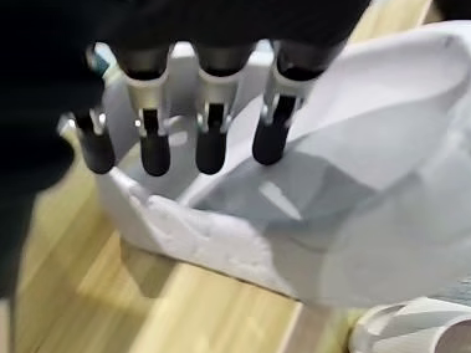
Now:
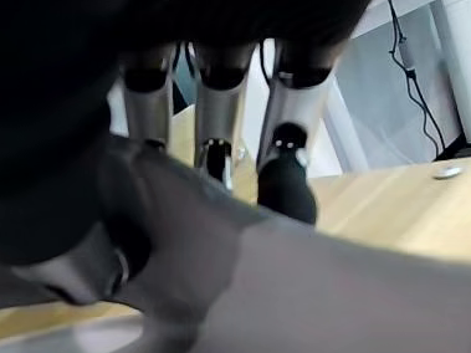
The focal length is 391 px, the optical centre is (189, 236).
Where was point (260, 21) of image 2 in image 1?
on the gripper
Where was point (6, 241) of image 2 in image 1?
on the gripper
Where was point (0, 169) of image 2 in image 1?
on the gripper
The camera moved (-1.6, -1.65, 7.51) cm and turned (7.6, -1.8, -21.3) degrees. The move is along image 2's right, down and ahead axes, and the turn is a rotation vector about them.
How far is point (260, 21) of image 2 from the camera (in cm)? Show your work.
Match in image 1: it moves with the camera, so can't triangulate
Estimated depth ≈ 7.3 cm
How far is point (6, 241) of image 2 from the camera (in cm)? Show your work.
Match in image 1: it moves with the camera, so can't triangulate
Estimated depth ≈ 7.4 cm
